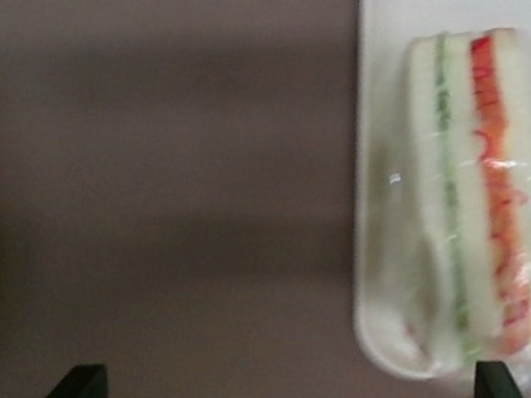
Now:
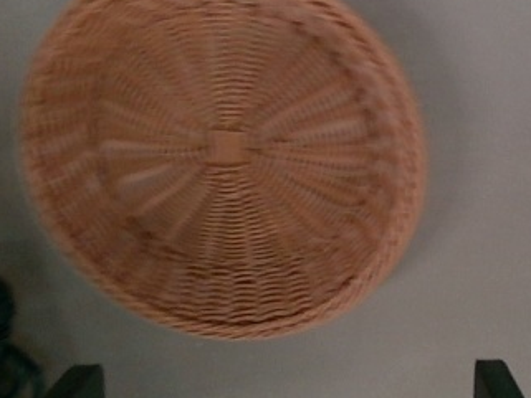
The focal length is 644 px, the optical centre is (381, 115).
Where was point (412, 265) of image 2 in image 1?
out of view
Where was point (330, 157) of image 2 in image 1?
out of view
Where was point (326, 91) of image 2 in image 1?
out of view
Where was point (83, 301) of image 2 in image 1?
out of view
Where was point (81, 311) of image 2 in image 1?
out of view
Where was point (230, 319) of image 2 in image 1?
out of view
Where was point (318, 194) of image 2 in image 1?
out of view
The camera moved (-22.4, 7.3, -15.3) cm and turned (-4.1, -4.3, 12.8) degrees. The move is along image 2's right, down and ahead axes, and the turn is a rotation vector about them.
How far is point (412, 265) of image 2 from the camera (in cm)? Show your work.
Same point in image 1: out of view, so can't triangulate
Depth by eye ≈ 53.7 cm
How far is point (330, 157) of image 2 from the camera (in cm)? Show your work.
Same point in image 1: out of view, so can't triangulate
Depth by eye ≈ 49.5 cm
